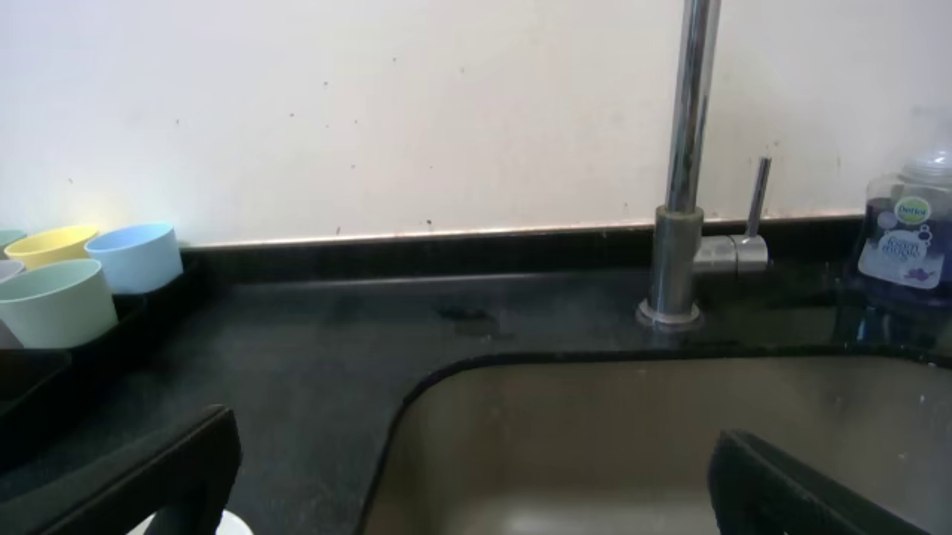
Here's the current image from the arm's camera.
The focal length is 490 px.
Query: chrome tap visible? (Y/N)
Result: Y.
